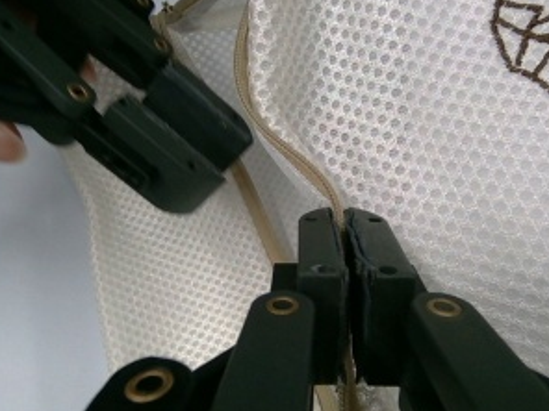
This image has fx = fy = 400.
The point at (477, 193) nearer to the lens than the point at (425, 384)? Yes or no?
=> no
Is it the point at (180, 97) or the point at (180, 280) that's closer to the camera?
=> the point at (180, 97)
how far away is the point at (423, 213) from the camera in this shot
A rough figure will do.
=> 0.14 m
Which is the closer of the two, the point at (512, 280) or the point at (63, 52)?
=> the point at (512, 280)
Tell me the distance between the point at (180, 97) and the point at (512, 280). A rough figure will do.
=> 0.13 m
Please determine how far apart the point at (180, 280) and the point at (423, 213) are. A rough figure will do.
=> 0.11 m
